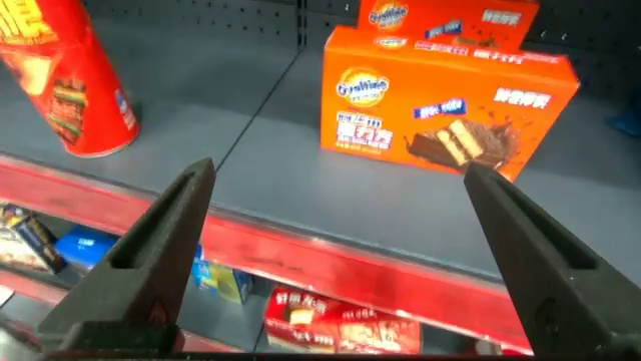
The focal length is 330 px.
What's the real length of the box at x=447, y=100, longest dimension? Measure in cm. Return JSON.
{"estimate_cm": 17.3}
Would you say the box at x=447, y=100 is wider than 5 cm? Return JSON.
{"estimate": true}
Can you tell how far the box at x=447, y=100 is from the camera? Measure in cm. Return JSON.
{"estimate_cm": 24.6}
